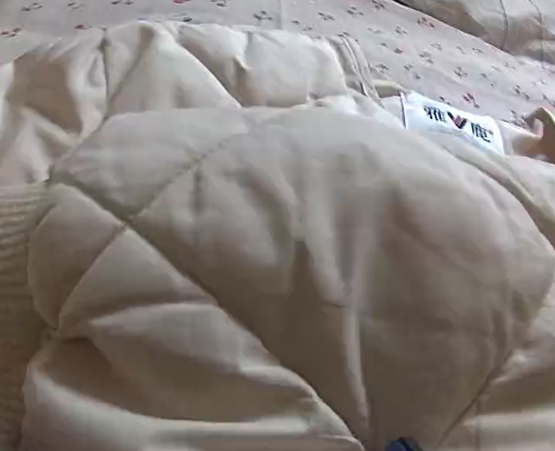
nearer the camera? the spot at (487, 34) or the spot at (390, 381)
(1) the spot at (487, 34) (2) the spot at (390, 381)
(2) the spot at (390, 381)
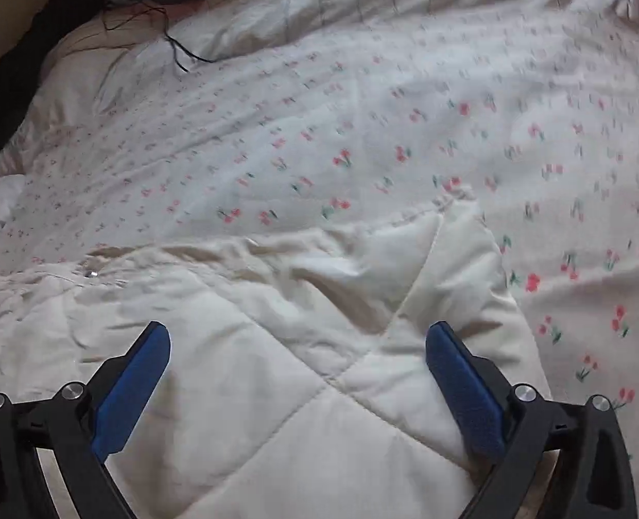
nearer the camera? the spot at (463, 367) or the spot at (220, 86)
(1) the spot at (220, 86) (2) the spot at (463, 367)
(2) the spot at (463, 367)
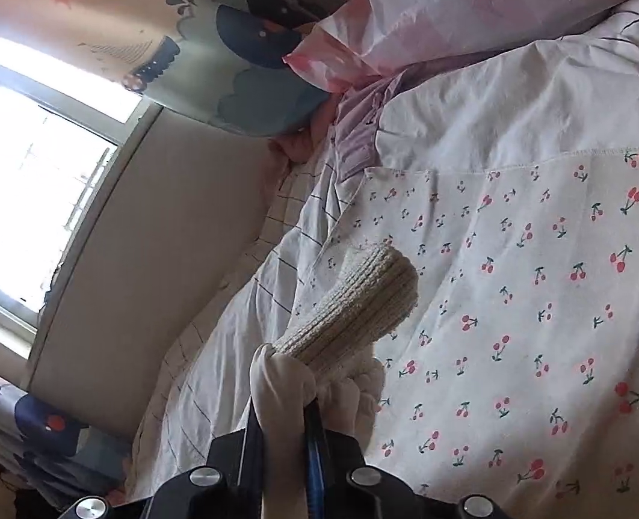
nearer the camera? the spot at (280, 213) or the spot at (311, 407)
(1) the spot at (311, 407) (2) the spot at (280, 213)
(1) the spot at (311, 407)
